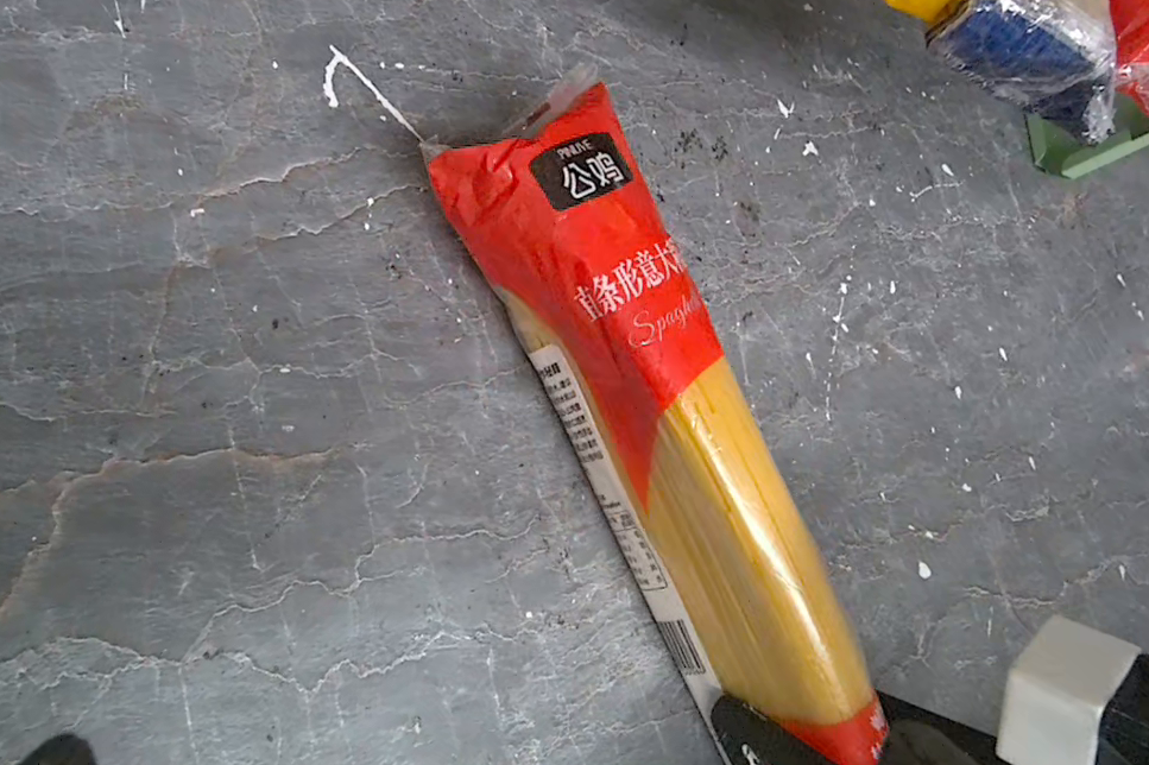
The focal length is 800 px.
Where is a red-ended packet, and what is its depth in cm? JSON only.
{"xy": [551, 210], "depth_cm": 26.9}
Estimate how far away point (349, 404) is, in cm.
27.8
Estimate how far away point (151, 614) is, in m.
0.236
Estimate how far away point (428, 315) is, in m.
0.301
